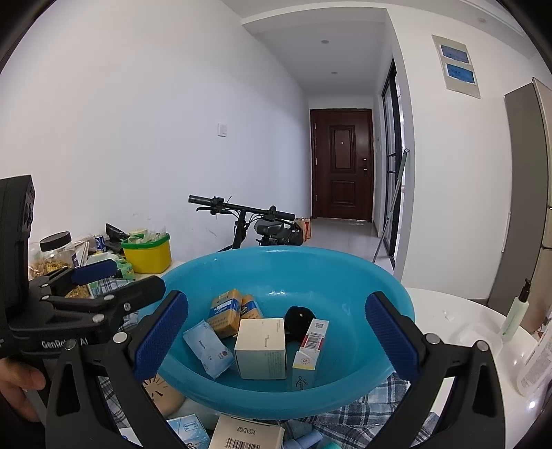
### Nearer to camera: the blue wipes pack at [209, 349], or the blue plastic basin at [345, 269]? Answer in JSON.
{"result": "blue wipes pack"}

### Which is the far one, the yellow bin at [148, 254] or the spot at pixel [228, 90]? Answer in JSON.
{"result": "spot at pixel [228, 90]"}

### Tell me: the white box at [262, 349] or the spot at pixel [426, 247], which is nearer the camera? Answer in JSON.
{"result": "white box at [262, 349]"}

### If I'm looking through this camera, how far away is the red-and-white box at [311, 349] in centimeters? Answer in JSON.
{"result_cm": 20.4}

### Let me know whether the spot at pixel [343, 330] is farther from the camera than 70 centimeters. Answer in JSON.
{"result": false}

